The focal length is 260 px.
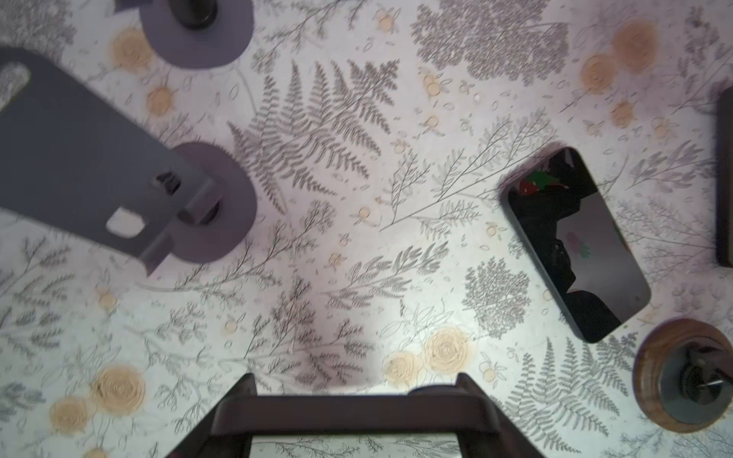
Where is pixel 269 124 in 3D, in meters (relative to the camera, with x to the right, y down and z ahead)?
(-0.068, -0.084, 0.200)

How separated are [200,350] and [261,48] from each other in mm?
225

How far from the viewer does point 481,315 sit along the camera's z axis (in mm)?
217

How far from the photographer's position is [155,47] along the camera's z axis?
0.193 m

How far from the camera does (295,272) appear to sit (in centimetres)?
20.6

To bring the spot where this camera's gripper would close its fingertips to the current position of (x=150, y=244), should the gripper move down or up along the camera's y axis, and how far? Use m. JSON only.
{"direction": "up", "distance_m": 0.049}

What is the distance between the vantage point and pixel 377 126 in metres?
0.205

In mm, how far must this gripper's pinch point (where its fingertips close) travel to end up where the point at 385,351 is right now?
126

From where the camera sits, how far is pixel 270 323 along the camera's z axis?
0.676ft

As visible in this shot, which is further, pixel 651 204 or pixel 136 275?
pixel 651 204

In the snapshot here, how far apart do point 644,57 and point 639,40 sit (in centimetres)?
1.4

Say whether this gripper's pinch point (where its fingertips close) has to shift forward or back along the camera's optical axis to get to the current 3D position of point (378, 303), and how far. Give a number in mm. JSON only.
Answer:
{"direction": "forward", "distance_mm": 117}

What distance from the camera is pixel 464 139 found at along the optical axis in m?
0.211

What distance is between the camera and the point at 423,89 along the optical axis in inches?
8.14

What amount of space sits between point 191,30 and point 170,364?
0.789ft

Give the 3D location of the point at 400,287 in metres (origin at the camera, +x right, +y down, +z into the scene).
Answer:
(0.036, 0.036, 0.212)

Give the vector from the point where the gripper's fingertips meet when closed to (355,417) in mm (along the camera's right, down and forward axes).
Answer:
(1, -13, -35)

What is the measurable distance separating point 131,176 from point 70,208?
0.089ft

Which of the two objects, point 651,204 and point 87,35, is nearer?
point 87,35

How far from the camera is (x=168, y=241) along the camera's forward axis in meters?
0.145

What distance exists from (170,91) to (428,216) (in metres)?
0.219

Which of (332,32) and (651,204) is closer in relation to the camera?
(332,32)

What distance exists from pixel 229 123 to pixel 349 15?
4.83 inches

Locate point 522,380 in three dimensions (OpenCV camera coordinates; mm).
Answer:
(144, 113, 222)

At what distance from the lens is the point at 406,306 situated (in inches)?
8.36
